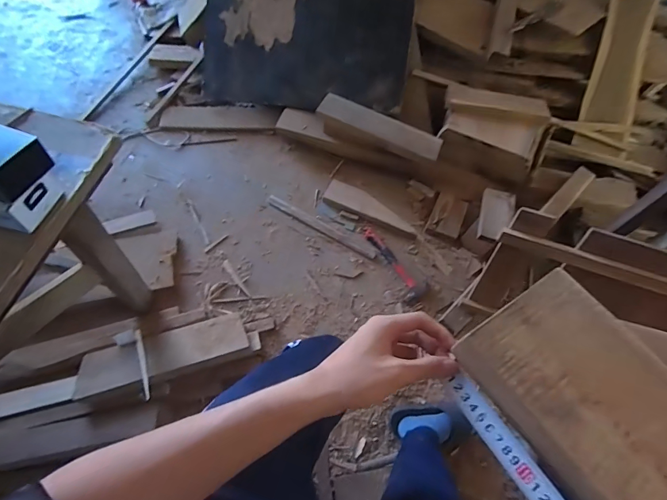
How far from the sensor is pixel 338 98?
1600mm

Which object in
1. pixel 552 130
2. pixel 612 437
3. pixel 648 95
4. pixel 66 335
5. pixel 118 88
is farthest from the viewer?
pixel 648 95

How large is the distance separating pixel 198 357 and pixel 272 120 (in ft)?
3.849

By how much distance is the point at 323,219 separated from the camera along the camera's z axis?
1.536m

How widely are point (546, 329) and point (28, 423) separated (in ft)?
4.224

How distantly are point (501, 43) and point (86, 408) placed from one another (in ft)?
6.661

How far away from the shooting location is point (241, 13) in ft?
5.628

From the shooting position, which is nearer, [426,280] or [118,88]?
[426,280]

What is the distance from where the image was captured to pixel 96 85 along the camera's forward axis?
6.058 feet

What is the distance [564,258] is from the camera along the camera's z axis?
1060mm

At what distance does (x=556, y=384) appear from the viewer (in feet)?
0.999

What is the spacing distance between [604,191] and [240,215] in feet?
5.500

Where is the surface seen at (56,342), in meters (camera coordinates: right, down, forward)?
(-0.852, 0.285, 1.145)

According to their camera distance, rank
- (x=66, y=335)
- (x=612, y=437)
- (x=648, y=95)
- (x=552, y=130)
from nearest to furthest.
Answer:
(x=612, y=437), (x=66, y=335), (x=552, y=130), (x=648, y=95)

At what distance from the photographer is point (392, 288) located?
4.535ft

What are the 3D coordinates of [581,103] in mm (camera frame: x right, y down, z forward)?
(1233, -732, 1856)

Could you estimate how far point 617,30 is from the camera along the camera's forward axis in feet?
5.999

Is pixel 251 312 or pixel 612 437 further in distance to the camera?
pixel 251 312

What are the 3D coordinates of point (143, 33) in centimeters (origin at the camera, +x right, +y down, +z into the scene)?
(-107.3, -122.6, 210.5)

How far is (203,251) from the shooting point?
1397 mm

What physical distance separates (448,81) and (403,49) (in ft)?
0.794

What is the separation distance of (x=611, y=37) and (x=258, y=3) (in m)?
1.715
